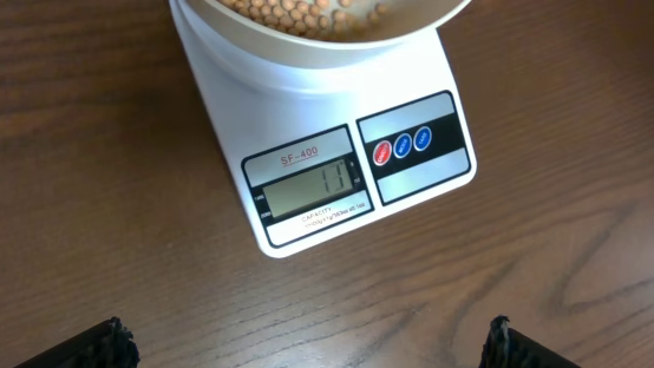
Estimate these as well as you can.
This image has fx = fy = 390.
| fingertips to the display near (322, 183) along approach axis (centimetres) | 14.1 |
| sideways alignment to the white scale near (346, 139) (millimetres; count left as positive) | -21 |
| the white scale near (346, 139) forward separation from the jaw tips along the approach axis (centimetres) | 15.4 |
